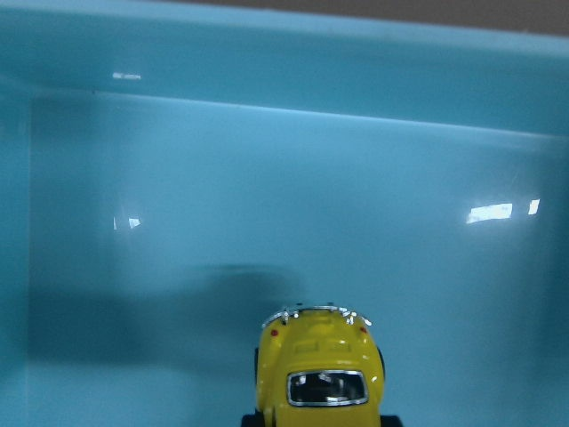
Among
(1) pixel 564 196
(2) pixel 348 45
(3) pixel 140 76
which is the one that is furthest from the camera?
(1) pixel 564 196

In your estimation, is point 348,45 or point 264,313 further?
point 264,313

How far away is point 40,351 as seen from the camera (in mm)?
213

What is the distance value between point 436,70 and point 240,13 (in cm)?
6.5

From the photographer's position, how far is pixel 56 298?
20.9 cm

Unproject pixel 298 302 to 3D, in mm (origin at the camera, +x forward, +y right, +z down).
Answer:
(203, 7, 45)

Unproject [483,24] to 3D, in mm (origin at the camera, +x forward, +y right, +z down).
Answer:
(190, 92, -87)

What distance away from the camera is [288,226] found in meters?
0.200

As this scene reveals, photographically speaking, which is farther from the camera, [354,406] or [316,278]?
[316,278]

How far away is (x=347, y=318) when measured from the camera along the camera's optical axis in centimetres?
14.8

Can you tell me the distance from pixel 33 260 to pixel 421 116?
0.201m

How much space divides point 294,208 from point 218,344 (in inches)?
3.14

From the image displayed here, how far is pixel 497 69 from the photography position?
0.127 metres

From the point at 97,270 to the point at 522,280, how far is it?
0.208 m

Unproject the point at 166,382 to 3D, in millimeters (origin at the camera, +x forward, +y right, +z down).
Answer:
(211, -61, 87)

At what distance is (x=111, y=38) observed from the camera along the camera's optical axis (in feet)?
0.433

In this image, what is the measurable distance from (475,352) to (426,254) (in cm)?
5.5

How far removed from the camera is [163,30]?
122 mm

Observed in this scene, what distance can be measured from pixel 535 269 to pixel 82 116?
0.229 metres

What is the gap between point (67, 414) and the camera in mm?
216

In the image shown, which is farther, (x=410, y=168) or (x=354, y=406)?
(x=410, y=168)

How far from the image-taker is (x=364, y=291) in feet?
0.658

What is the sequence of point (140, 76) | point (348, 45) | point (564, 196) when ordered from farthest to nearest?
point (564, 196)
point (140, 76)
point (348, 45)
